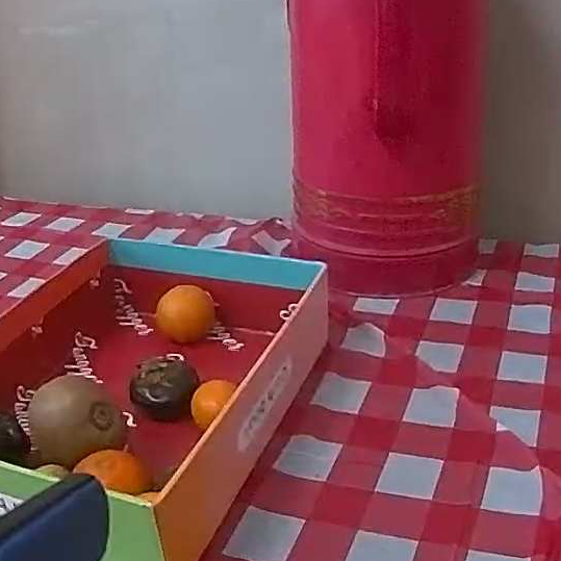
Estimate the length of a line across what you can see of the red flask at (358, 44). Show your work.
True size ≈ 14.2 cm
Opposite edges: (290, 44), (483, 44)
Size in the image = 483 − 290 = 193 px
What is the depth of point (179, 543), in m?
0.33
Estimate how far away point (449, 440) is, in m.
0.44
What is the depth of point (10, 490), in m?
0.33
